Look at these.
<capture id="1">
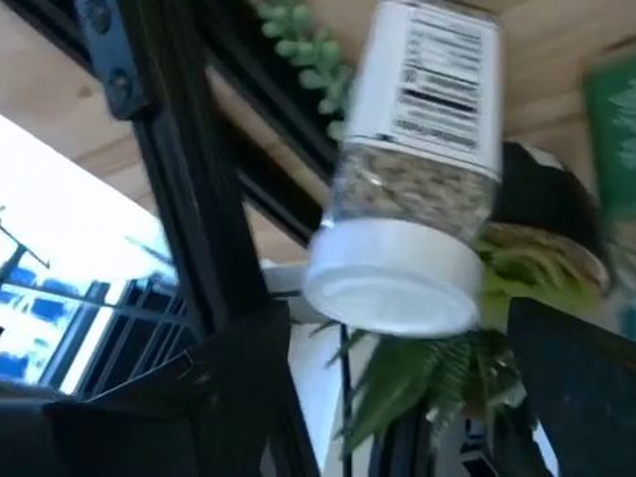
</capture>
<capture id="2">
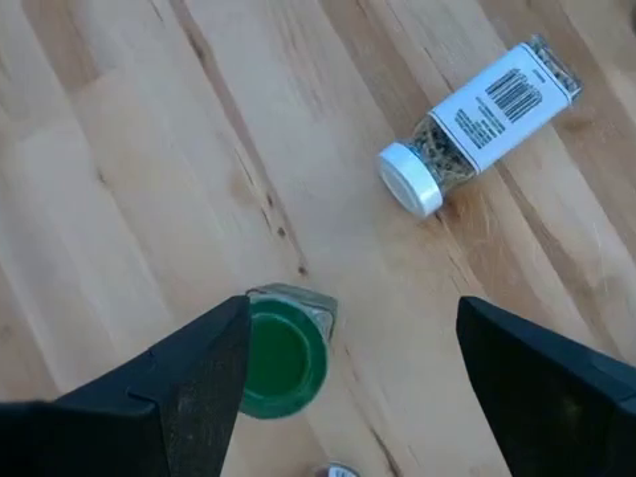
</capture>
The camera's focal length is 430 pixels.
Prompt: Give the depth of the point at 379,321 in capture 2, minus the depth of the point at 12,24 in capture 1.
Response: 6.1cm

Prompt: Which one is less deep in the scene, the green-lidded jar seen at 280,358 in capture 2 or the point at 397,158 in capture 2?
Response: the green-lidded jar seen at 280,358 in capture 2

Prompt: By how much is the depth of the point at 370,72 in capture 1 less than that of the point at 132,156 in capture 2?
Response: 15.6cm

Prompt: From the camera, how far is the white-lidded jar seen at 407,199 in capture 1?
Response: approximately 10.2cm

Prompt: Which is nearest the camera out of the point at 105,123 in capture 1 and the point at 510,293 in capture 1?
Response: the point at 510,293 in capture 1

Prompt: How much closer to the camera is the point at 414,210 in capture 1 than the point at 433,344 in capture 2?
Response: 15.8cm

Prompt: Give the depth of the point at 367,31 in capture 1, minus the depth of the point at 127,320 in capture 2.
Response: -10.7cm

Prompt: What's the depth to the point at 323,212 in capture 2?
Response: approximately 26.8cm

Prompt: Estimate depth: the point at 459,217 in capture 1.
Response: approximately 10.4cm

